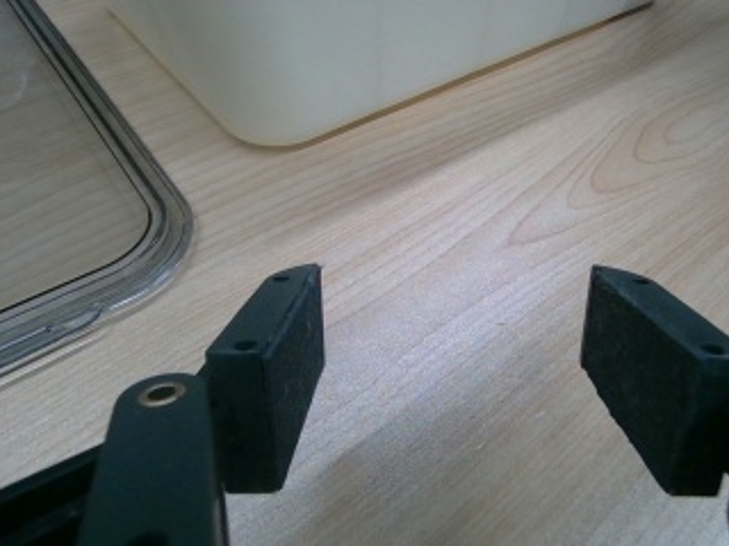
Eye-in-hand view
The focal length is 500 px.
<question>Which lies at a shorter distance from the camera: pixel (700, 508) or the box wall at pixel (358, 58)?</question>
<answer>pixel (700, 508)</answer>
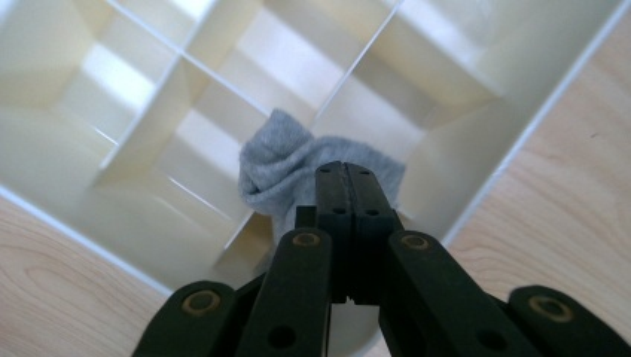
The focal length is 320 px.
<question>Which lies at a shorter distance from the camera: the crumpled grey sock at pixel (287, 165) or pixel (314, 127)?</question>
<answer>the crumpled grey sock at pixel (287, 165)</answer>
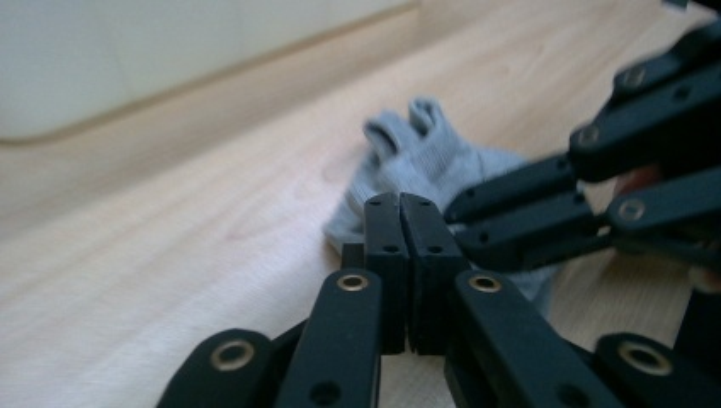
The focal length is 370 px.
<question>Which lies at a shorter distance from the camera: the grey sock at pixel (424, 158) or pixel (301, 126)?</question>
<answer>the grey sock at pixel (424, 158)</answer>
